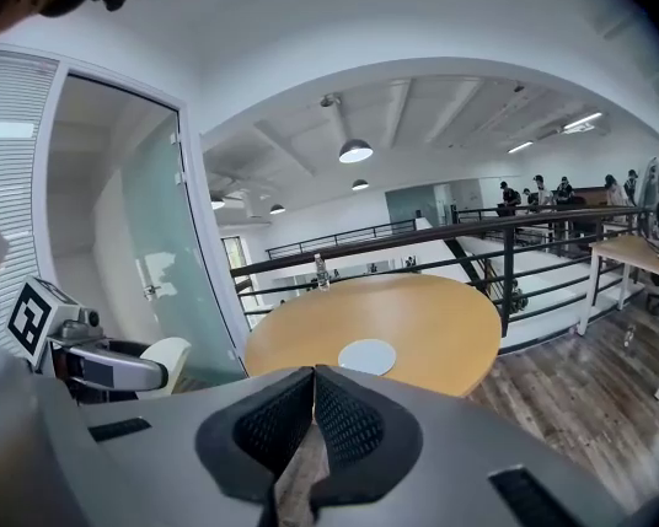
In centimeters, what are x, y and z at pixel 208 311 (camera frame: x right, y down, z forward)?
(-91.9, 36.0, 122.3)

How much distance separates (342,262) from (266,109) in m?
4.963

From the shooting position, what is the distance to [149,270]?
4.029 ft

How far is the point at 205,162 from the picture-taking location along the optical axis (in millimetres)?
3621

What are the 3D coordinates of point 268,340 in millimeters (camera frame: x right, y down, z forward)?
(-229, 293, 646)

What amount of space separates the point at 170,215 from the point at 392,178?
6381mm

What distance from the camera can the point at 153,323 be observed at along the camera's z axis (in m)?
1.367

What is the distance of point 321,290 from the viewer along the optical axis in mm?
1105

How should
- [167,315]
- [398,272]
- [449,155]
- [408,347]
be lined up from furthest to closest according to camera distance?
[449,155] > [167,315] > [398,272] > [408,347]

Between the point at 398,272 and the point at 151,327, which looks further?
the point at 151,327

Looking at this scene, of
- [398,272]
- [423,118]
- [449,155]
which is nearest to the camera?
[398,272]

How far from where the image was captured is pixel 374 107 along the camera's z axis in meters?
3.544

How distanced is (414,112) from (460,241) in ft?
13.066

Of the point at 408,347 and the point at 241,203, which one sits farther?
the point at 241,203

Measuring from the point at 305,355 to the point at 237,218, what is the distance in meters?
5.632

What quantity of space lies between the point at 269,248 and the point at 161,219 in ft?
19.315

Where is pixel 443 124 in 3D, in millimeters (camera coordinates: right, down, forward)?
(3088, -3751, 3988)

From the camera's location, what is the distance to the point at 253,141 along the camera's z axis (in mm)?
3569

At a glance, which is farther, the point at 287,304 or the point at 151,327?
the point at 151,327

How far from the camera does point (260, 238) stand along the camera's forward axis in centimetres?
687.2

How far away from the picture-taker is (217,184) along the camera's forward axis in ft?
14.223

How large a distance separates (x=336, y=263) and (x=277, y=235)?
2568 millimetres

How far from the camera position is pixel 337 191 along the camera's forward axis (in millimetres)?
6174
